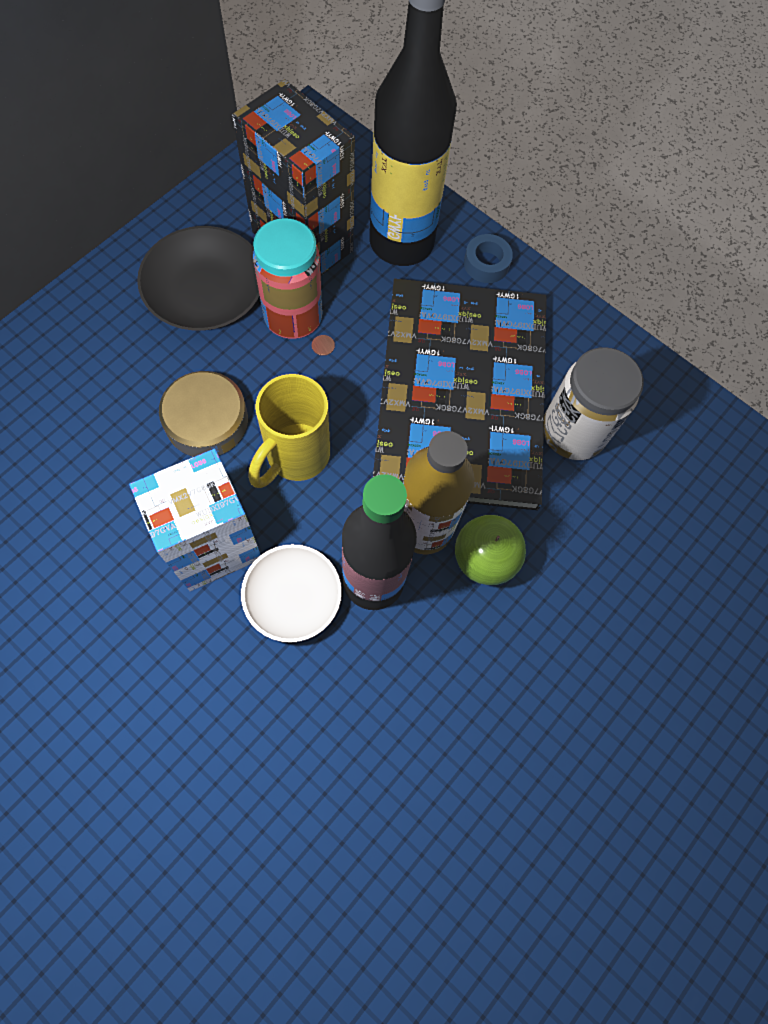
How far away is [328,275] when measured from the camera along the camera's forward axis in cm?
84.6

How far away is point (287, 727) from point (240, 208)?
58.7cm

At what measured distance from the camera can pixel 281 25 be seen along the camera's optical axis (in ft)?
7.149

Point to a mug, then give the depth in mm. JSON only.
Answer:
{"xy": [291, 415], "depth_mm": 757}

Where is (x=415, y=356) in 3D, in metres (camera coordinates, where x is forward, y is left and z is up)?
(0.795, -0.033, 0.165)

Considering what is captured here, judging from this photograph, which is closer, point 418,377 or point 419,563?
point 419,563

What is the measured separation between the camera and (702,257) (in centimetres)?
196.7

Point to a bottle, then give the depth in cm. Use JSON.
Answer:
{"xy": [378, 545], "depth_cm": 56.2}

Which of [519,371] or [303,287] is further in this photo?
[519,371]

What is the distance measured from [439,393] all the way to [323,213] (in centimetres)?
21.6

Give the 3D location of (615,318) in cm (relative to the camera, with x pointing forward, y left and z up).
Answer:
(84.4, -26.1, 21.8)

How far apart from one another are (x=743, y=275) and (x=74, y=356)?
69.87 inches

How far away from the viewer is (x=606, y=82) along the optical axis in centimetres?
216.3

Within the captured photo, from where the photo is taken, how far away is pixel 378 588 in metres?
0.637

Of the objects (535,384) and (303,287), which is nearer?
(303,287)

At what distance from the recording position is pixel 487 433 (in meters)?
0.768

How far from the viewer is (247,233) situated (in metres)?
0.860

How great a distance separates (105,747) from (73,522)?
8.59 inches

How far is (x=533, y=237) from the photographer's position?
1963 millimetres
